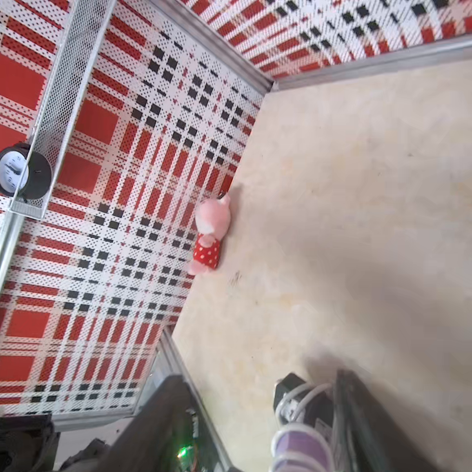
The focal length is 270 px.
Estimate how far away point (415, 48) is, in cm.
45.5
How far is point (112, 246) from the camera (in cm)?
71.6
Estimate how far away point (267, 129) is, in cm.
70.2
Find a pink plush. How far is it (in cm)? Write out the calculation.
Position in the image: (211, 214)
Endpoints: (205, 272), (215, 199)
Apparent span = sqrt((215 - 205)**2 + (272 - 199)**2) = 74 px
Physical span ~ 17.3 cm
Depth = focal length * physical span / apparent span = 270 * 17.3 / 74 = 63.1 cm
